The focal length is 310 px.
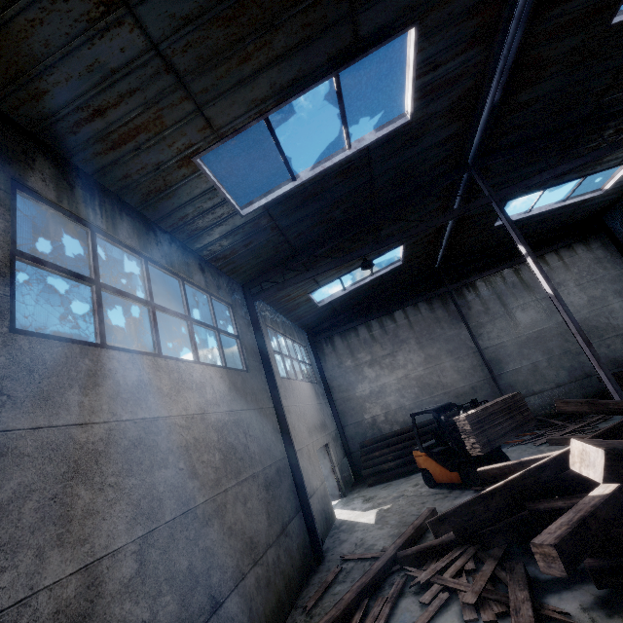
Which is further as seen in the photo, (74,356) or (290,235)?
(290,235)

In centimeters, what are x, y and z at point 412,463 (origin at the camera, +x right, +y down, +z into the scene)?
(417, 631, 1290)

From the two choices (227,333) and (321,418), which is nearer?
(227,333)

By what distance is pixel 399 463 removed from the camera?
12953 mm

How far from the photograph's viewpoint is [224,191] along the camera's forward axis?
6660 mm

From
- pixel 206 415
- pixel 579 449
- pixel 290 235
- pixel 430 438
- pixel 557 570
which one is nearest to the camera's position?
pixel 579 449

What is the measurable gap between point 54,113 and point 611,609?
31.1ft

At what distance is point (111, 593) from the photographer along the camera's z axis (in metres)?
3.10

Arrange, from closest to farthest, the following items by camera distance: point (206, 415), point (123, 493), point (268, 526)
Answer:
point (123, 493) → point (206, 415) → point (268, 526)

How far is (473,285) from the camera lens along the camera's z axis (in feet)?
53.5

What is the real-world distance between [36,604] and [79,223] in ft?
14.5

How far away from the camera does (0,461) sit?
8.76ft

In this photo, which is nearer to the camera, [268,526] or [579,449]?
[579,449]

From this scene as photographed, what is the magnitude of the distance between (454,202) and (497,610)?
1108 centimetres

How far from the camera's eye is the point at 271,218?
8.00m

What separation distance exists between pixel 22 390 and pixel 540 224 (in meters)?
18.7

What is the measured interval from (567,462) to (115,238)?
8183mm

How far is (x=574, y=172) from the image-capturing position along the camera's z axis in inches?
442

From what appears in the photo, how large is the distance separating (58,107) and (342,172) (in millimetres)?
5404

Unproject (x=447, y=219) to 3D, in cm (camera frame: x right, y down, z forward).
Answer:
(399, -270, 915)

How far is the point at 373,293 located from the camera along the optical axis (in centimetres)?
1664

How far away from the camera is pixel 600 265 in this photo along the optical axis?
595 inches

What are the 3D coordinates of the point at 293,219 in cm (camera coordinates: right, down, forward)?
(-49, -248, 841)
